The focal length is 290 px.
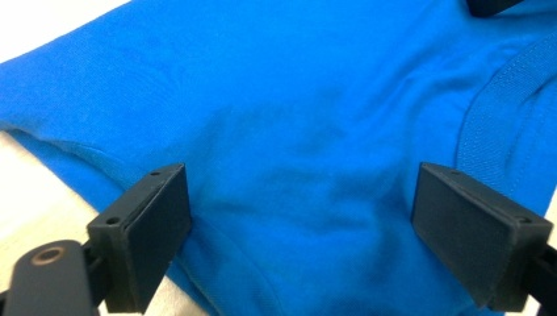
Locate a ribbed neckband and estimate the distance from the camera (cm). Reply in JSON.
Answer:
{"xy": [499, 99], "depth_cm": 12.6}

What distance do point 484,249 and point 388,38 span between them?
0.376 feet

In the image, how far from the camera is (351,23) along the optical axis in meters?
0.151

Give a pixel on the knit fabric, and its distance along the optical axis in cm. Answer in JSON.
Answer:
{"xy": [289, 132], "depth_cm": 11.0}

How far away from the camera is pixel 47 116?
0.359ft

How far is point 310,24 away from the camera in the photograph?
0.487 feet

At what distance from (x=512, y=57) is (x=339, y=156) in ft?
0.371

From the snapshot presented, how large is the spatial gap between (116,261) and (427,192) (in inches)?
3.34

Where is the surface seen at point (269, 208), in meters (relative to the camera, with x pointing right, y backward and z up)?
(-0.003, -0.097, -0.017)

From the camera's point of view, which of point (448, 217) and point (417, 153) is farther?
point (417, 153)

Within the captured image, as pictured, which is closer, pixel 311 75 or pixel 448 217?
pixel 448 217

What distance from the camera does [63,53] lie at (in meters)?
0.130

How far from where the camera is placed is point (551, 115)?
120 millimetres

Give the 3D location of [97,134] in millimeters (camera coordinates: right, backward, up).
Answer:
(-67, -106, 9)

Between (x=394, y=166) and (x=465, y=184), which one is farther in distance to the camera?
(x=394, y=166)

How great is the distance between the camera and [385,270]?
90 mm

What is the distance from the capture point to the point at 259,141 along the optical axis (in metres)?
0.108

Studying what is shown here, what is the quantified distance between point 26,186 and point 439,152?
16.2 cm

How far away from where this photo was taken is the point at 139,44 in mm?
137
